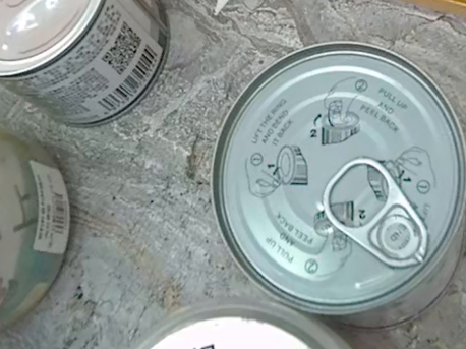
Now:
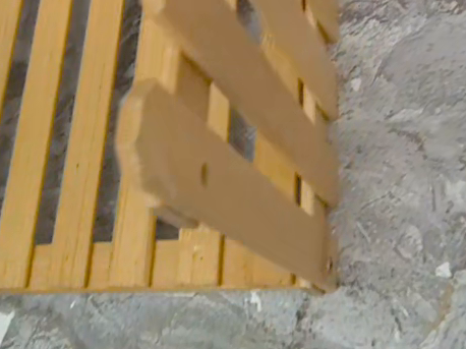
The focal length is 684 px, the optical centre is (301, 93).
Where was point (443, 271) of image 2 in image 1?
out of view
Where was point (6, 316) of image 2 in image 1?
out of view
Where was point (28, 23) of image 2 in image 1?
out of view
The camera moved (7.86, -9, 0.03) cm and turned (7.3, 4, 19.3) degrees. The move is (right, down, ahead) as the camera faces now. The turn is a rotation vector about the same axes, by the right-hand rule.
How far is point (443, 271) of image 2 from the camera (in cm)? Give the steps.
In image 1: out of view, so can't triangulate
Estimated depth ≈ 27.5 cm
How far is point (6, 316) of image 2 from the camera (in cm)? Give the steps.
In image 1: out of view, so can't triangulate
Estimated depth ≈ 32.4 cm
